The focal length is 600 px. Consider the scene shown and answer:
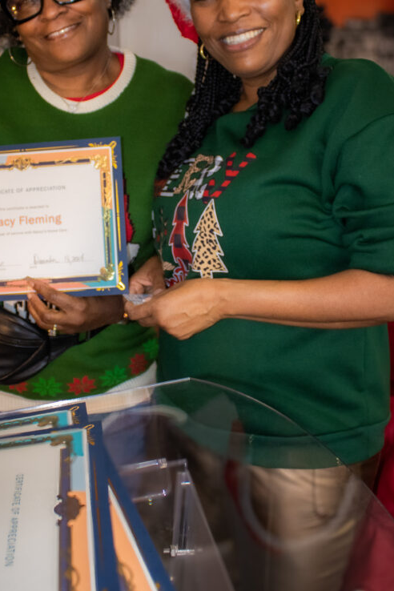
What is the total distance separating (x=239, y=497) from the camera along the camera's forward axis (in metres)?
0.88

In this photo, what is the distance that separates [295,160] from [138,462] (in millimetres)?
591

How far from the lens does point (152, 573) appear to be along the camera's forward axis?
24.5 inches

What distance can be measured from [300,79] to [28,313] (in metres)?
0.79

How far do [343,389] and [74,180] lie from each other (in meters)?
0.67

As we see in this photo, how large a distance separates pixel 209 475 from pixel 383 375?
52 cm

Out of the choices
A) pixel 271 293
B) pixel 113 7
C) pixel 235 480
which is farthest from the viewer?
pixel 113 7

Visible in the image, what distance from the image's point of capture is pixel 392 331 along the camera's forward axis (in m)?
1.83

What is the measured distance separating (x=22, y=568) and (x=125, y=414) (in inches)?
15.8

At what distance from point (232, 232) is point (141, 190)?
0.36 m

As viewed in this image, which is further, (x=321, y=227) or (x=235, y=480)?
(x=321, y=227)

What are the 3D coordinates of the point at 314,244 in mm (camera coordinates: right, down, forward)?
(220, -97, 1140)

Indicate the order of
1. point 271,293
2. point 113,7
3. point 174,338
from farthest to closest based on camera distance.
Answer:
point 113,7
point 174,338
point 271,293

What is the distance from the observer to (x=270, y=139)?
46.0 inches

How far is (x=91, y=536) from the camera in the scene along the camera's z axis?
64 cm

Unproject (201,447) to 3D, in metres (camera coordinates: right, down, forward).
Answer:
(0.01, 0.23, 0.96)

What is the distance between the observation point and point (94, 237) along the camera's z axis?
48.1 inches

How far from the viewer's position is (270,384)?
46.7 inches

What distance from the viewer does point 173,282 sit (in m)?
1.33

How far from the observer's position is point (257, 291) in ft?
3.53

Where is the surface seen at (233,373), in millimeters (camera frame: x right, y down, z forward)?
(71, 151, 1208)

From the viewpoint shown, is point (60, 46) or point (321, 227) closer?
point (321, 227)

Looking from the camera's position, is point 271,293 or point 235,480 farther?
point 271,293
